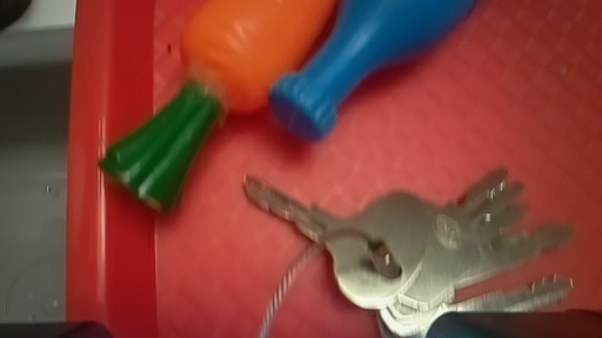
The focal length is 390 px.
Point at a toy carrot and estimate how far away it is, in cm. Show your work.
Position in the image: (260, 25)
Opposite edges: (196, 12), (278, 77)
Span in pixels = √((278 − 196)² + (77 − 12)²) = 105 px
Physical span ≈ 2.6 cm
Distance from the camera = focal length × physical span ÷ span in pixels = 390 × 2.6 ÷ 105 = 9.7 cm
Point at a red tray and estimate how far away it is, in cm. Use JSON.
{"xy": [536, 89], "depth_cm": 11.4}
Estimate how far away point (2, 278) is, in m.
0.178
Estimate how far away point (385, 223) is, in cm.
10.1
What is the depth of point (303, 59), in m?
0.100
